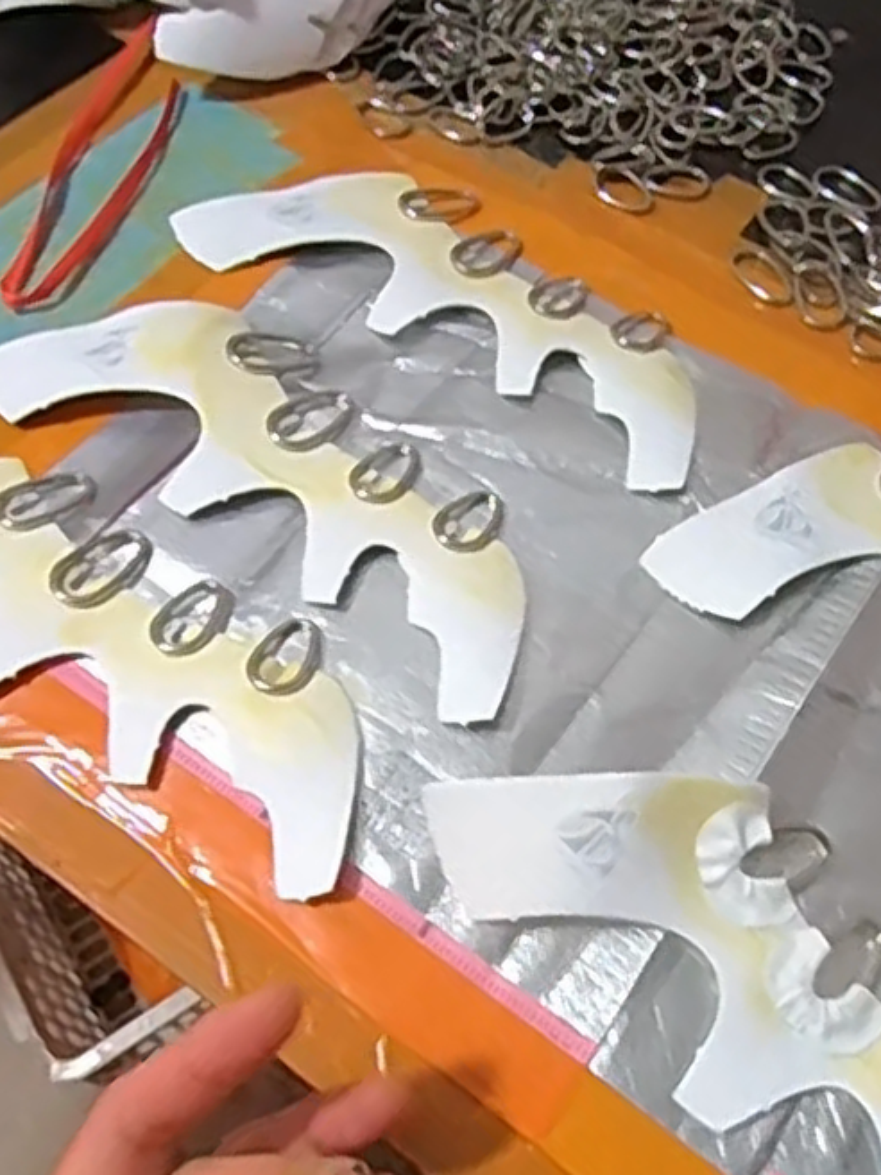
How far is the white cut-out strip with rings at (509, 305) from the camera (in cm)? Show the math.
Edges: (182, 209), (689, 474)
Physical span ≈ 22.5 cm
Span in the image = sqrt((689 - 182)^2 + (474 - 209)^2) = 572 px
Focal length ≈ 1080 px
Distance from the camera = focal length * physical span / span in the image = 1080 * 22.5 / 572 = 42.5 cm
